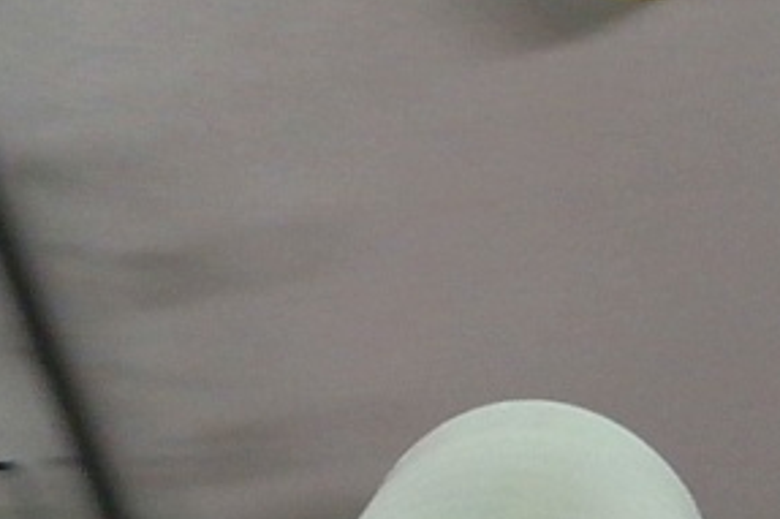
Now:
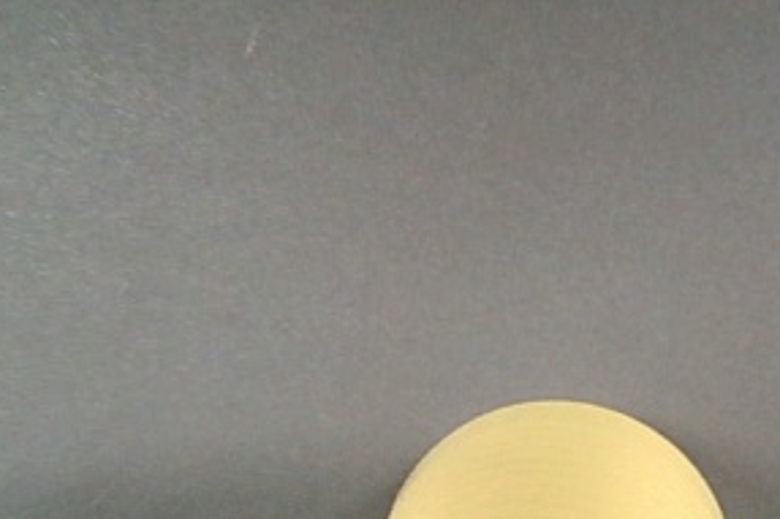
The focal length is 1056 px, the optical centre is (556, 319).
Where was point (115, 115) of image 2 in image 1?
out of view
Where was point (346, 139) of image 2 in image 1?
out of view
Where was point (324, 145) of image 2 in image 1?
out of view
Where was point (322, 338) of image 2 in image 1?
out of view
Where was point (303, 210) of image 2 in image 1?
out of view
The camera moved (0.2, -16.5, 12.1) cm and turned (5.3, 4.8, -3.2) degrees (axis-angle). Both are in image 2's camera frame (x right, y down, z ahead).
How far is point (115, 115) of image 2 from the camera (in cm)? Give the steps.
In image 1: out of view, so can't triangulate
Depth by eye: about 22.3 cm
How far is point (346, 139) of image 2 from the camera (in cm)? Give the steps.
In image 1: out of view, so can't triangulate
Depth by eye: about 22.1 cm
